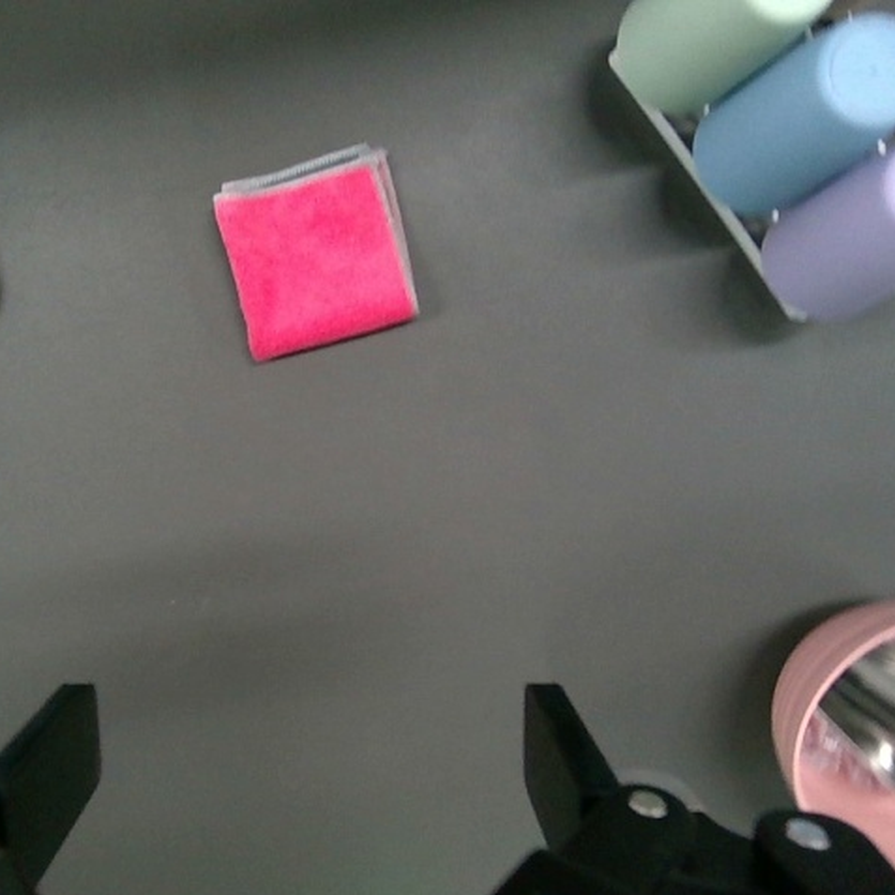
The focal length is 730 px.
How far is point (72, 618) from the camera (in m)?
0.572
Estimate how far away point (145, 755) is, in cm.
59.3
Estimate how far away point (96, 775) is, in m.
0.160
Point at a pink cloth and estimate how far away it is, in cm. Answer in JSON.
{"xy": [312, 229], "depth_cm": 48.9}
